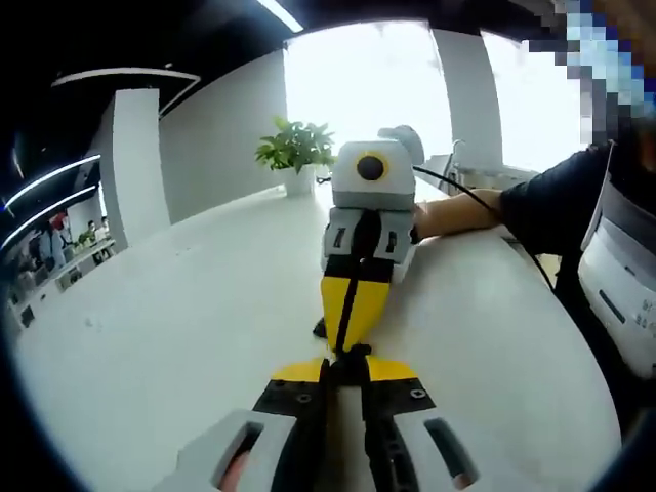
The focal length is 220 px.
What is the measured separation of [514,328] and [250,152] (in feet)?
9.147

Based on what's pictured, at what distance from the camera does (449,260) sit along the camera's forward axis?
0.242 meters

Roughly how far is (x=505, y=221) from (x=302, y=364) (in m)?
0.366

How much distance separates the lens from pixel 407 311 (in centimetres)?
17.2

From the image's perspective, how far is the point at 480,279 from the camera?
7.79 inches

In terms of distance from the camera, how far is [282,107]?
1.996 m

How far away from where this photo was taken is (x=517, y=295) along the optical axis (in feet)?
0.526

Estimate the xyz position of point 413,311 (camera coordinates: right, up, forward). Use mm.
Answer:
(64, -44, 171)

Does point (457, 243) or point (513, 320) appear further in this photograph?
point (457, 243)

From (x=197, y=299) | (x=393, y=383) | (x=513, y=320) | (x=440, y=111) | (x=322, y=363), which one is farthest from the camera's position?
(x=440, y=111)

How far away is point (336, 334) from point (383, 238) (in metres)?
0.089

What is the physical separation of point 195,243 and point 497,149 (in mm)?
2636

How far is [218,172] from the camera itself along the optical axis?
2.403 metres

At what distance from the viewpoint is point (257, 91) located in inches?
75.74

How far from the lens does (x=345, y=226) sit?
18.6cm

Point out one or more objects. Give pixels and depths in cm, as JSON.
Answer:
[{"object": "potted plant", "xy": [295, 149], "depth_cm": 79.7}, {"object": "white table", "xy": [185, 308], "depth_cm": 19.7}, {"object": "black plastic buckle", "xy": [352, 354], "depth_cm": 12.1}]

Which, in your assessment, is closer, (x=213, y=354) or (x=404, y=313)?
(x=213, y=354)

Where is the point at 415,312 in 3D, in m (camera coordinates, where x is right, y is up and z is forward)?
(0.065, -0.045, 0.169)
